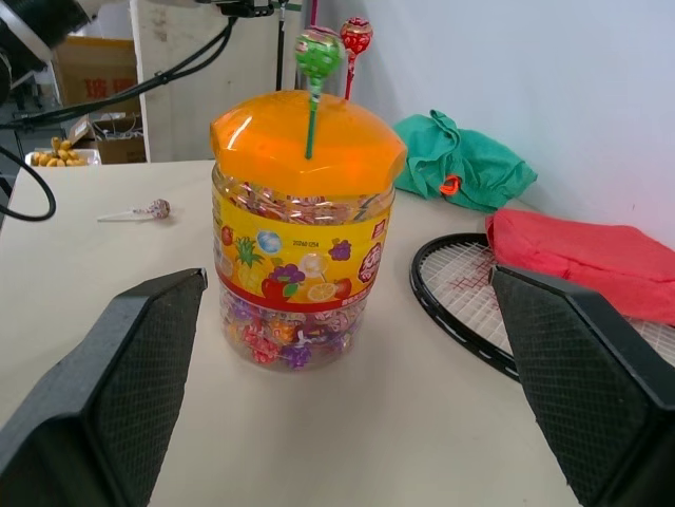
Operator: The spot at (585,385) is how far from the camera?
a. 1.6 cm
b. 3.3 cm
c. 6.7 cm
d. 13.6 cm
Robot: c. 6.7 cm
Operator: Tell me how far it is between the spot at (619,342) and the spot at (585,385).
Robot: 0.9 cm
Operator: How far into the scene is the spot at (123,226), counting from the camera?
a. 50.7 cm
b. 84.8 cm
c. 30.3 cm
d. 141.7 cm
Robot: a. 50.7 cm
Operator: Guess how far the spot at (184,348) is from the lens.
a. 8.8 cm
b. 13.0 cm
Robot: a. 8.8 cm
Operator: What's the length of the vector from the spot at (554,392) to the spot at (123,226)?
a. 52.2 cm
b. 29.1 cm
Robot: a. 52.2 cm
